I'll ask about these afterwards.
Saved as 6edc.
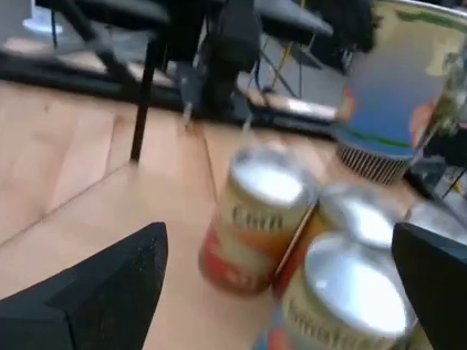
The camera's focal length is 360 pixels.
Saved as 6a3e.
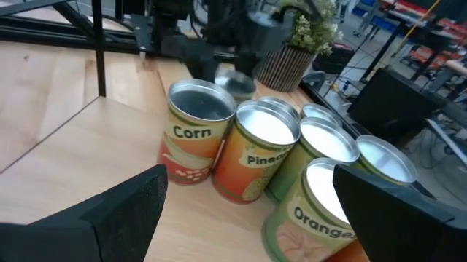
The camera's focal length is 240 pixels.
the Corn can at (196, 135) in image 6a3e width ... 5.9 cm
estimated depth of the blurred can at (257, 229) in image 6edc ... 24.5 cm
